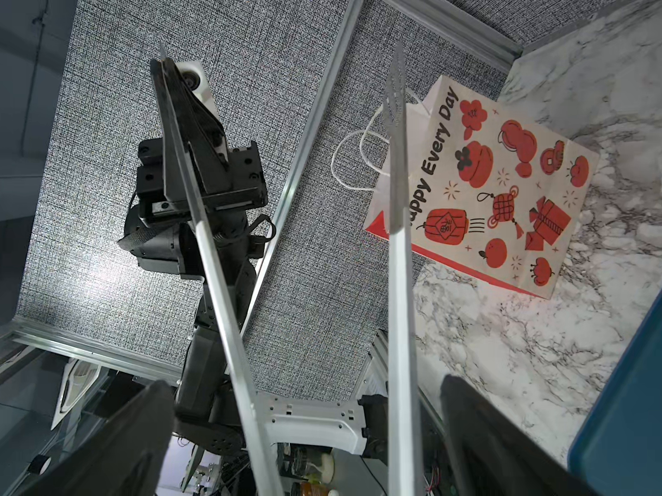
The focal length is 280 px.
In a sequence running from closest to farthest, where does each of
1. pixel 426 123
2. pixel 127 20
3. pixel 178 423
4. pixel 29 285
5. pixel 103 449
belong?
pixel 103 449 < pixel 426 123 < pixel 178 423 < pixel 127 20 < pixel 29 285

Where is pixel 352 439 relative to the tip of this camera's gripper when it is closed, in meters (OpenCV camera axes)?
(0.041, 0.243, 0.371)

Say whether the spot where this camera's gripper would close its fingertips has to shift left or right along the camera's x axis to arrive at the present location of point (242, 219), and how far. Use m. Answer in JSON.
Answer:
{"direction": "left", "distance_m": 0.073}

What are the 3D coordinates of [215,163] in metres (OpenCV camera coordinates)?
(-0.077, -0.053, 0.177)

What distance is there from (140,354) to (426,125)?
853 mm

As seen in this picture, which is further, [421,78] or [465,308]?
[421,78]

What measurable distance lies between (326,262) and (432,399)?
14.73 inches

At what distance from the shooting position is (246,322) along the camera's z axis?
72.5 cm

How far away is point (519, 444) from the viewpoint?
74mm

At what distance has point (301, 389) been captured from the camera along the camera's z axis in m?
0.832

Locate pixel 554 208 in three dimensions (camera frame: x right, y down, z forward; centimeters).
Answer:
(31.4, -5.3, 42.4)

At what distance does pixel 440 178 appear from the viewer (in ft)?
1.218

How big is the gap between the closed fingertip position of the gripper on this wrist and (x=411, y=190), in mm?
314

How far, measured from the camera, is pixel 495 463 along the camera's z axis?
0.077m

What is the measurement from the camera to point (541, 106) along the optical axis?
55.8 centimetres

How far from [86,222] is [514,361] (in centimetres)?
91.6

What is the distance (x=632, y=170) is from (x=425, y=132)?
0.885 ft

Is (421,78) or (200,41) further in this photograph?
(421,78)

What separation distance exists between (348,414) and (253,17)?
0.792m

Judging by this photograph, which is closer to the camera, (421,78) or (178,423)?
(178,423)

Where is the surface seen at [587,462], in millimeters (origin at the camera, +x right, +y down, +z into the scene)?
(276, 218, 336)

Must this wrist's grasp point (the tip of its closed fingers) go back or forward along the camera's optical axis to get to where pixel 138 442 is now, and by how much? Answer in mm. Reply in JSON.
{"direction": "back", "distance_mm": 21}

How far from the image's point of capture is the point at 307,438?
46.4 cm

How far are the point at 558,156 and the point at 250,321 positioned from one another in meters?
0.703

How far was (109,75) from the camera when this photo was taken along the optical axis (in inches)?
22.47

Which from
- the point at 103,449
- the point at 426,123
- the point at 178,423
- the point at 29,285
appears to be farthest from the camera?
the point at 29,285

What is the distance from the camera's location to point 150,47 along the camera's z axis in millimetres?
578
